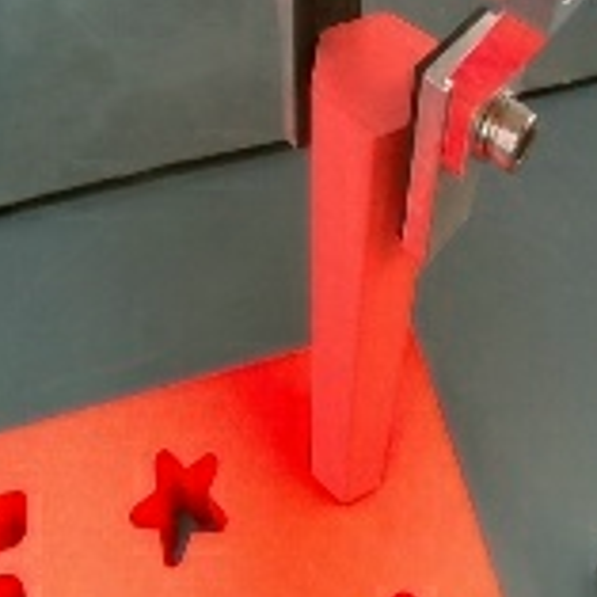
how far away is the spot at (x=336, y=192) from the camera in this shot
(A) 14.3 cm (B) 21.6 cm
(A) 14.3 cm
How far off is the spot at (x=24, y=431) from whoever took this picture?
(A) 43.8 cm (B) 25.9 cm (C) 125.2 cm (D) 74.0 cm
(B) 25.9 cm
How far apart are the spot at (x=336, y=192) and the spot at (x=355, y=279) in real space, point to point?
(A) 1.0 cm (B) 8.8 cm (C) 4.3 cm (D) 2.1 cm
(D) 2.1 cm
What's the range from the camera to the spot at (x=154, y=306)?
(A) 53.8 cm (B) 35.0 cm
(B) 35.0 cm
What's the z-distance of the spot at (x=355, y=279) from the camera?
(A) 15.6 cm (B) 22.9 cm
(A) 15.6 cm
Between the spot at (x=1, y=515) and the spot at (x=150, y=336), which is nearer the lens?
(A) the spot at (x=150, y=336) (B) the spot at (x=1, y=515)
(B) the spot at (x=1, y=515)
Give me the depth of the spot at (x=96, y=347).
(A) 33.7 cm (B) 73.2 cm
(A) 33.7 cm
